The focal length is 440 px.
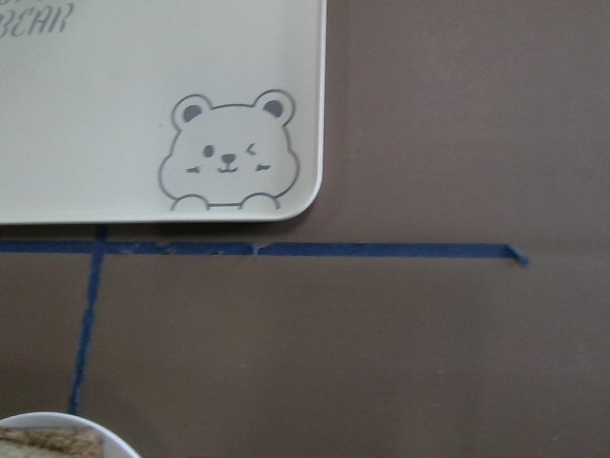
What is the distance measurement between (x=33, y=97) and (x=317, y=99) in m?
0.257

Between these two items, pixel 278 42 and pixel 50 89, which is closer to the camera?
pixel 278 42

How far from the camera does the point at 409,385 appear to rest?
296 millimetres

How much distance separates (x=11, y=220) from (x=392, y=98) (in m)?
0.321

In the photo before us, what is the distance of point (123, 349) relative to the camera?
0.330 meters

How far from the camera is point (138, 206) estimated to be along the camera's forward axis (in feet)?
1.156

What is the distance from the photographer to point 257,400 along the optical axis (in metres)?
0.308

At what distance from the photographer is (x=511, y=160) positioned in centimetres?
32.0

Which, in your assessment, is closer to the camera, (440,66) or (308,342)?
(308,342)

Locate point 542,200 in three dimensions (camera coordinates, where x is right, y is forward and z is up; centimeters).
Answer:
(16.7, 31.0, 1.9)

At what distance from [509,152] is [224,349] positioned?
0.252m

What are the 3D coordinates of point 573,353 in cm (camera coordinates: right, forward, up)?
(17.4, 28.7, -8.2)

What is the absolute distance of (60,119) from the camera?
383mm

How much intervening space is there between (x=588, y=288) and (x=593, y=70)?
16.2 centimetres

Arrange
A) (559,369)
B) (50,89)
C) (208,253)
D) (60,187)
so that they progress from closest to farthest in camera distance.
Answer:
(559,369)
(208,253)
(60,187)
(50,89)

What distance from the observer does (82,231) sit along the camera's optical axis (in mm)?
357

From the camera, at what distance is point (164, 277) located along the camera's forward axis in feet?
1.110

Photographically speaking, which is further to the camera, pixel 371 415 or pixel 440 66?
pixel 440 66

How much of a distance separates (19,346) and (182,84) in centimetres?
24.6

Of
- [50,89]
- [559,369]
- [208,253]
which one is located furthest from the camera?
[50,89]

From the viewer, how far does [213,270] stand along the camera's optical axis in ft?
1.095

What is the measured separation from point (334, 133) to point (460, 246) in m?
0.128

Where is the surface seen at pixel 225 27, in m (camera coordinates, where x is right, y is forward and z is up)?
(-0.069, 0.379, 0.172)
